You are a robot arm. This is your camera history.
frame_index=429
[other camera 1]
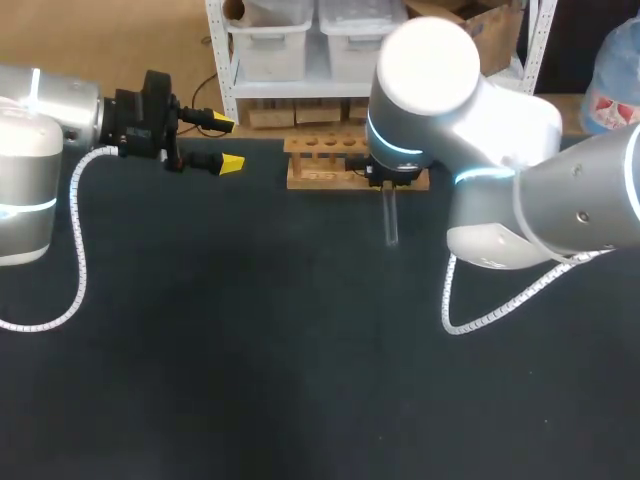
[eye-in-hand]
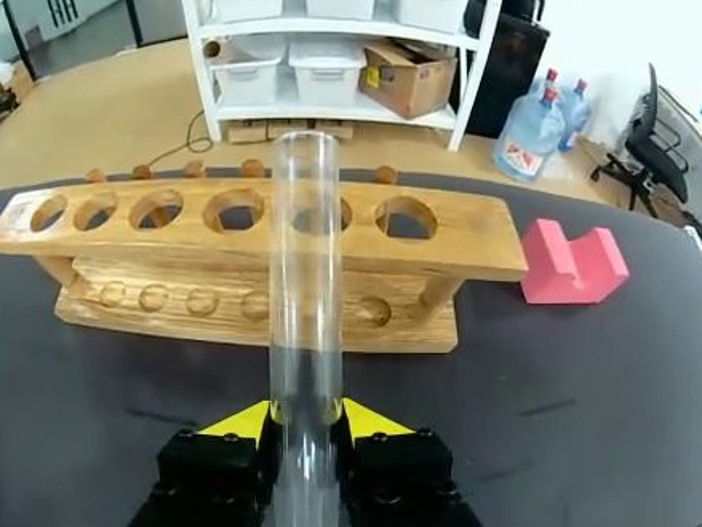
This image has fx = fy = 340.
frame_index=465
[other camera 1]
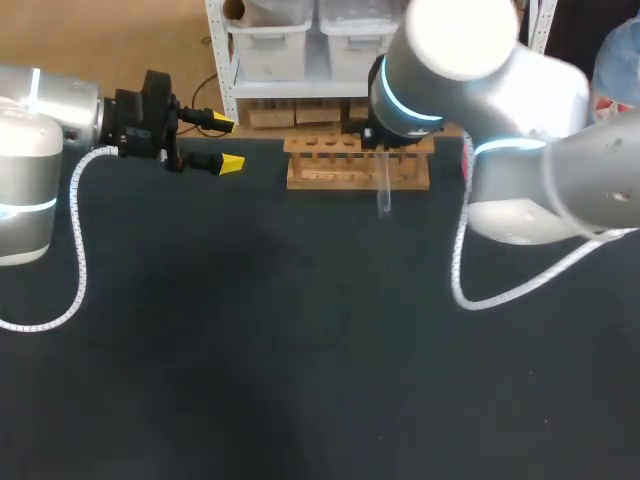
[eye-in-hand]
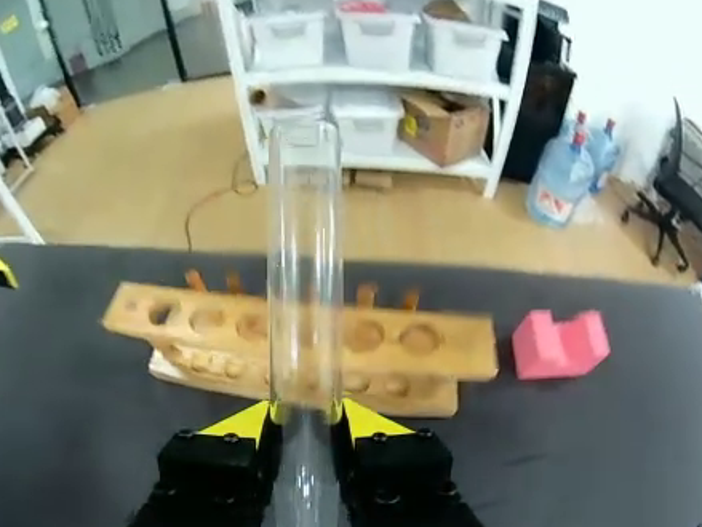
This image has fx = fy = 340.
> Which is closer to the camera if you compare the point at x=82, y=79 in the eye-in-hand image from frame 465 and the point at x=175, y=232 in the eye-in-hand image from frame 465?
point at x=175, y=232 in the eye-in-hand image from frame 465
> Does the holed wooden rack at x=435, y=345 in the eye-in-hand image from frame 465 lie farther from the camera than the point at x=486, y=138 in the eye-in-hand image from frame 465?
No.
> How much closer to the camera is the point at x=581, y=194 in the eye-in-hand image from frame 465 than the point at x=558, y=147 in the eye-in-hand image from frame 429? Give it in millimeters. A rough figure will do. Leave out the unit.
428
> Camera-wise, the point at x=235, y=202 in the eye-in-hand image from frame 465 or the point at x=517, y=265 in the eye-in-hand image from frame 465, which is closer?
point at x=517, y=265 in the eye-in-hand image from frame 465
